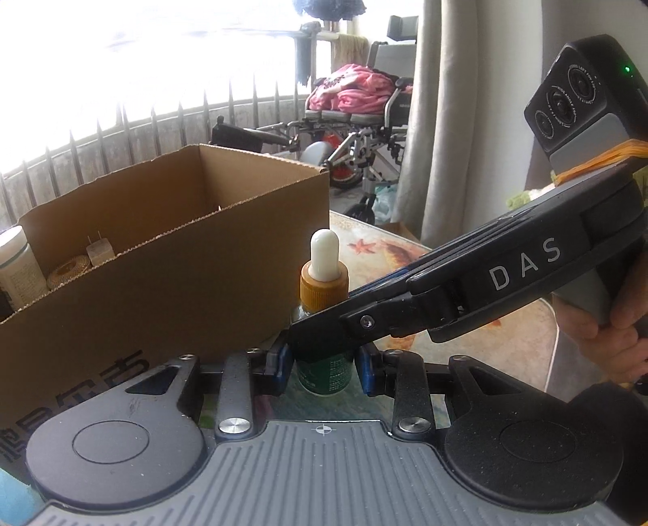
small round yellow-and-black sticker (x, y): No small round yellow-and-black sticker in this image.
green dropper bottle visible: YES.
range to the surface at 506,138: 83 centimeters.
